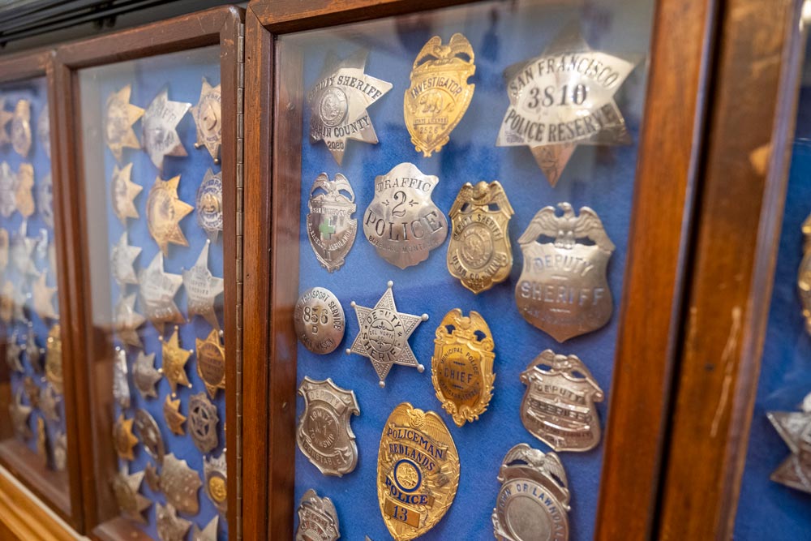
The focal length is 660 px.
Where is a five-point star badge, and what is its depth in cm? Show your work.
Location: (344, 103)
Edges: (332, 156), (359, 49)
Size in pixels = √((359 - 332)² + (156 - 49)²) = 110 px
Real size ≈ 6.8 cm
Distance = focal length · real size / size in pixels = 660 · 6.8 / 110 = 40.8 cm
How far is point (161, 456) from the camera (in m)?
0.563
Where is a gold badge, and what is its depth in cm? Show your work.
Location: (439, 92)
Edges: (422, 153), (456, 33)
Size in pixels = √((456 - 422)² + (153 - 33)²) = 125 px
Real size ≈ 7.0 cm
Distance = focal length · real size / size in pixels = 660 · 7.0 / 125 = 37.0 cm
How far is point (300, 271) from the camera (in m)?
0.441
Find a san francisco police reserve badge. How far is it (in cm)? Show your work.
Location: (564, 103)
Edges: (529, 148), (604, 53)
Size in pixels = √((604 - 529)² + (148 - 53)²) = 121 px
Real size ≈ 6.1 cm
Distance = focal length · real size / size in pixels = 660 · 6.1 / 121 = 33.3 cm
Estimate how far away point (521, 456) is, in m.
0.359
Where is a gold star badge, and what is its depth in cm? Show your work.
Location: (166, 213)
Edges: (165, 180), (168, 253)
Size in pixels = √((168 - 165)² + (253 - 180)²) = 73 px
Real size ≈ 5.7 cm
Distance = focal length · real size / size in pixels = 660 · 5.7 / 73 = 51.5 cm
